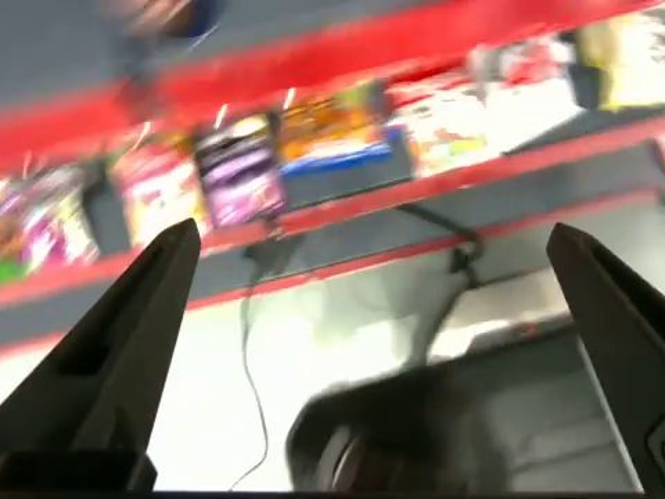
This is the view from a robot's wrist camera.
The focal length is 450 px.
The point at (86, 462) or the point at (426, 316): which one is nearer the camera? the point at (86, 462)
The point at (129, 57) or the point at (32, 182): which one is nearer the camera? the point at (129, 57)
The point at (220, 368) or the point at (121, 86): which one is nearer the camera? the point at (121, 86)
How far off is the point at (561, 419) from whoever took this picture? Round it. 31cm
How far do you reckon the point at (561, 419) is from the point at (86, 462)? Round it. 32cm
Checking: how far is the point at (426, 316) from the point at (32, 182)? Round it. 87cm
